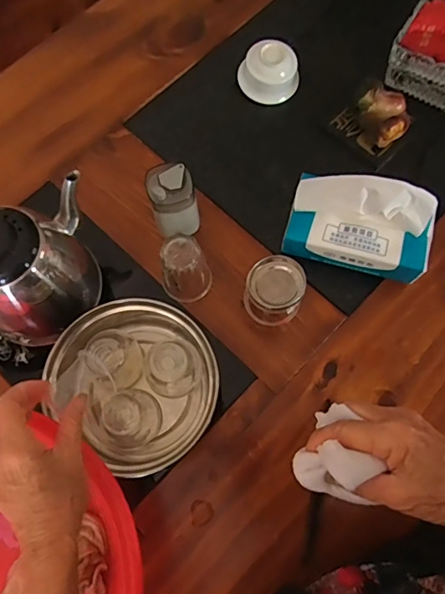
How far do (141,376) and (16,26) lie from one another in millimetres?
1173

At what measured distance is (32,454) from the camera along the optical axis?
34.4cm

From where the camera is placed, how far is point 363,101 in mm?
618

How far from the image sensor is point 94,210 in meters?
0.593

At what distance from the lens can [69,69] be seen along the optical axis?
669mm

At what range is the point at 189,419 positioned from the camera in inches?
19.02

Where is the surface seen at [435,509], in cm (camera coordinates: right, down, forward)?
(13.7, 13.7, 30.3)

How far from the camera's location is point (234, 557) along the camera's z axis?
46.7 cm

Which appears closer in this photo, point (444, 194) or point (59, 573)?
point (59, 573)

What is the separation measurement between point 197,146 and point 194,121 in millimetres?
39

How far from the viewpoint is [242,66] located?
2.110ft

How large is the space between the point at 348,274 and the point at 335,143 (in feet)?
0.625

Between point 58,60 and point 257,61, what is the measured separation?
28.7 centimetres

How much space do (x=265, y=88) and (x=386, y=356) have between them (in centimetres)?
39.0

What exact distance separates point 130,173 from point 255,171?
16.3 centimetres

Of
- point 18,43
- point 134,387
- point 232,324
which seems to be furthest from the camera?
point 18,43

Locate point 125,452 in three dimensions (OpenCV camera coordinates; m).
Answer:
(-0.098, 0.156, 0.473)

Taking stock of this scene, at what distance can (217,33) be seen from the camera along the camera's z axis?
67.4cm

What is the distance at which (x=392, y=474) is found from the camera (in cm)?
32.2

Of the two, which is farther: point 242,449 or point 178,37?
point 178,37

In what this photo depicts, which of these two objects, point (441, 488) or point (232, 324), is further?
point (232, 324)

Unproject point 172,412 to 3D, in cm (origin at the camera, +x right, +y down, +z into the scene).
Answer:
(-5.2, 12.0, 48.8)

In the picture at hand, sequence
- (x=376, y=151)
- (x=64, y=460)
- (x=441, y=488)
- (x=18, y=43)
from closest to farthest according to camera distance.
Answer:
(x=441, y=488), (x=64, y=460), (x=376, y=151), (x=18, y=43)
